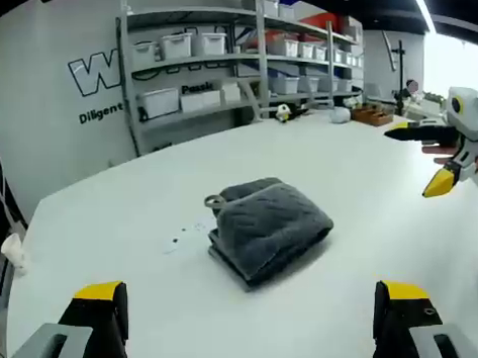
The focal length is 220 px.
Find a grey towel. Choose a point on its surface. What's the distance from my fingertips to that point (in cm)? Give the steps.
Where the fingertips would meet: pixel (244, 273), depth ~ 12.4 cm
Grey towel: pixel (268, 221), depth ~ 30.7 cm
Forward = object depth - fingertip depth = 30.7 - 12.4 = 18.3 cm
Right of the fingertips ~ 3.1 cm
Down from the fingertips ~ -0.6 cm
Distance = sqrt(forward**2 + right**2 + down**2) = sqrt(18.3**2 + 3.1**2 + (-0.6)**2) = 18.6 cm
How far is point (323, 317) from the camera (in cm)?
24.1
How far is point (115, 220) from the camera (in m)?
0.456
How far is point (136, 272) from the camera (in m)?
0.323
